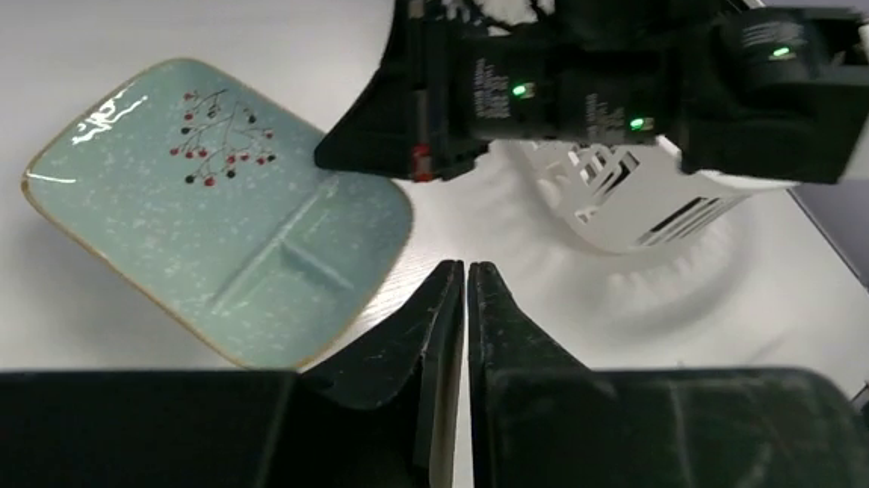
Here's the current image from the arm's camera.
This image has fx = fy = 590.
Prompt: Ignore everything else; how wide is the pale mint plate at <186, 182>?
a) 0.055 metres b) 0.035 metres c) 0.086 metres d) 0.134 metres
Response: d)

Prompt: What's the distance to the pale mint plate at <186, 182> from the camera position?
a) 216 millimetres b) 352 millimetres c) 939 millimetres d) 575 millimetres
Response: b)

